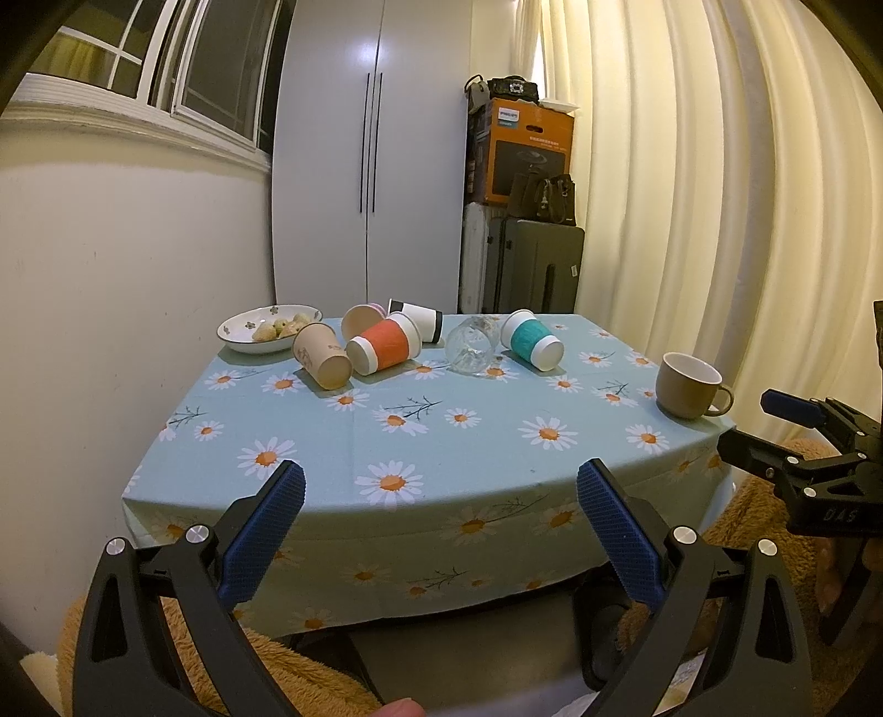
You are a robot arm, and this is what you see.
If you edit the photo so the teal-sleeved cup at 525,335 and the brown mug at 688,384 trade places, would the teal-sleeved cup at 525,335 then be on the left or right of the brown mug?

right

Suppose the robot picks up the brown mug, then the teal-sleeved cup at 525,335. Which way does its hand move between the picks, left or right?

left

